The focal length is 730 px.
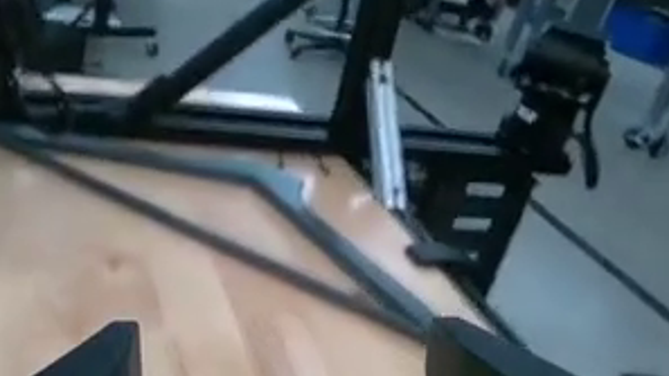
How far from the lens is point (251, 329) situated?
0.454 m

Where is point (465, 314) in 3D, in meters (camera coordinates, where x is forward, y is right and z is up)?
(0.540, 0.091, -0.091)

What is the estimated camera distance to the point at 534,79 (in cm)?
84.9

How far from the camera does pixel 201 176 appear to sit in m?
0.642

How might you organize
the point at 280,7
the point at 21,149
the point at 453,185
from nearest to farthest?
the point at 21,149 → the point at 280,7 → the point at 453,185

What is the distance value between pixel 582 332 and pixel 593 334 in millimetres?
34

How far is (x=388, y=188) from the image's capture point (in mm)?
695

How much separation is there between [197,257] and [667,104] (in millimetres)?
4203

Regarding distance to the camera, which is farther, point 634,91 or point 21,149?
point 634,91

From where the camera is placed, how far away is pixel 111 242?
50.7 cm

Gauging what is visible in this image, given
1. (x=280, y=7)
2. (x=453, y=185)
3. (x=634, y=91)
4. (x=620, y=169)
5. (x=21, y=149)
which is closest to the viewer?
(x=21, y=149)

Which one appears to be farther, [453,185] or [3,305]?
[453,185]

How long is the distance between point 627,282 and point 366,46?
2.258m

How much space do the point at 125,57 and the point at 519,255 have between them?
194.3cm

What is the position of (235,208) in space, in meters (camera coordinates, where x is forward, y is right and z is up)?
(0.605, -0.084, -0.017)

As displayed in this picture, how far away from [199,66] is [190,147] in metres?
0.078

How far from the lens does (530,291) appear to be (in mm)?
2490

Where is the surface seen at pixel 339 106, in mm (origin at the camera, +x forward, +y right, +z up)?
(758, 1, 82)

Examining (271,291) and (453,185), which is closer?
(271,291)

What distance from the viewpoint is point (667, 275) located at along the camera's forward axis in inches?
112.49

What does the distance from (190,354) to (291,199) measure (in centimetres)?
23.1

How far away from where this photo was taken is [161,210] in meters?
0.552

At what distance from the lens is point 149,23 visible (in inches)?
146.73
